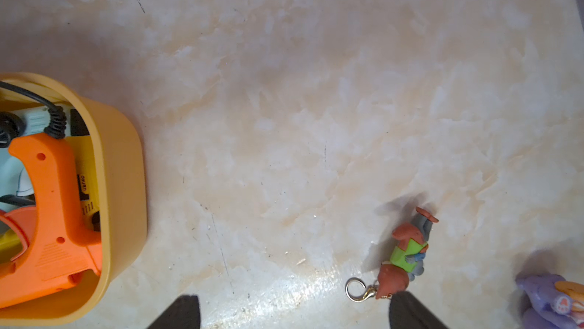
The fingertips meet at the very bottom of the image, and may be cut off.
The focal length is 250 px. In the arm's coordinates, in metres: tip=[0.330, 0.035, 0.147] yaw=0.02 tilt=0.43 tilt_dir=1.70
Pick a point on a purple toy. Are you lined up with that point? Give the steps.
Purple toy: pixel (551, 310)
Going straight down, the gripper lands at: (298, 223)
Offset right in the picture: about 0.217 m
Offset up in the picture: about -0.060 m
Picture right, in the arm's axes = (cos(yaw), sin(yaw)) = (cos(0.02), sin(0.02)) = (1.000, 0.020)
Picture up, in the arm's axes = (-sin(yaw), cos(yaw)) = (-0.020, 1.000)
Move = offset right * picture right + offset up * picture up = 0.217 * (1.000, 0.020) + (-0.060) * (-0.020, 1.000) = (0.218, -0.056) m
Target = tip + move = (0.330, 0.035) + (0.218, -0.056) = (0.548, -0.021) m
Distance to move = sqrt(0.218^2 + (-0.056)^2) = 0.225 m
Lined up (within 0.02 m)? 0.225 >= 0.02, so no
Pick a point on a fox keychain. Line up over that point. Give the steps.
Fox keychain: pixel (408, 257)
Going straight down, the gripper lands at: (298, 223)
Offset right in the picture: about 0.097 m
Offset up in the picture: about -0.021 m
Picture right, in the arm's axes = (cos(yaw), sin(yaw)) = (cos(0.02), sin(0.02)) = (1.000, 0.020)
Picture up, in the arm's axes = (-sin(yaw), cos(yaw)) = (-0.020, 1.000)
Move = offset right * picture right + offset up * picture up = 0.097 * (1.000, 0.020) + (-0.021) * (-0.020, 1.000) = (0.097, -0.019) m
Target = tip + move = (0.330, 0.035) + (0.097, -0.019) = (0.427, 0.016) m
Distance to move = sqrt(0.097^2 + (-0.019)^2) = 0.099 m
Lined up already (within 0.02 m)? 0.099 >= 0.02, so no
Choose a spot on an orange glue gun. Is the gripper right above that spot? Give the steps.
Orange glue gun: pixel (45, 222)
Going straight down, the gripper lands at: (298, 223)
Offset right in the picture: about -0.181 m
Offset up in the picture: about 0.013 m
Picture right, in the arm's axes = (cos(yaw), sin(yaw)) = (cos(0.02), sin(0.02)) = (1.000, 0.020)
Picture up, in the arm's axes = (-sin(yaw), cos(yaw)) = (-0.020, 1.000)
Move = offset right * picture right + offset up * picture up = -0.181 * (1.000, 0.020) + 0.013 * (-0.020, 1.000) = (-0.181, 0.009) m
Target = tip + move = (0.330, 0.035) + (-0.181, 0.009) = (0.149, 0.044) m
Distance to move = sqrt((-0.181)^2 + 0.009^2) = 0.181 m
Lined up (within 0.02 m)? 0.181 >= 0.02, so no
